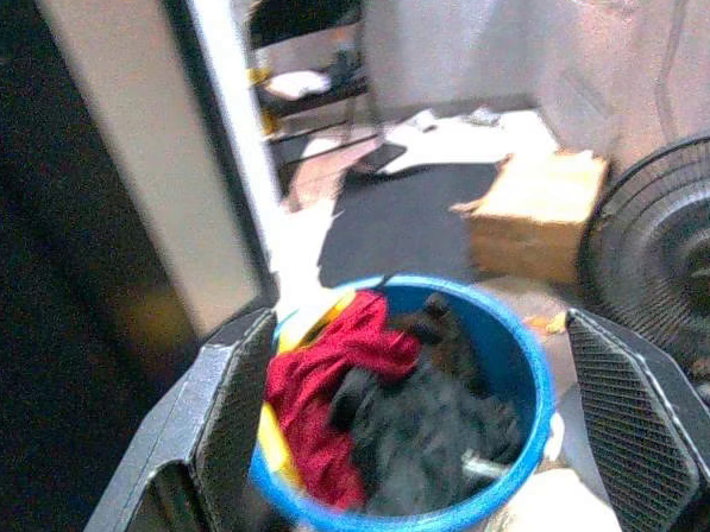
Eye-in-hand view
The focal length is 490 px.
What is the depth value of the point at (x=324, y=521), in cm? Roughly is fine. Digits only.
38
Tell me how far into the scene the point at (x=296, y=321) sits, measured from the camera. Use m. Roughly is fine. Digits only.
0.54
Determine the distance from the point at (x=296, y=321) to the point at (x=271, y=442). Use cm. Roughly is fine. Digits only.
13
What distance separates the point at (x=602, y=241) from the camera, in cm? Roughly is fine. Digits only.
65
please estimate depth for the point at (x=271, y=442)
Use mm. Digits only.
465
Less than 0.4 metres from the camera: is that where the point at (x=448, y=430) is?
No
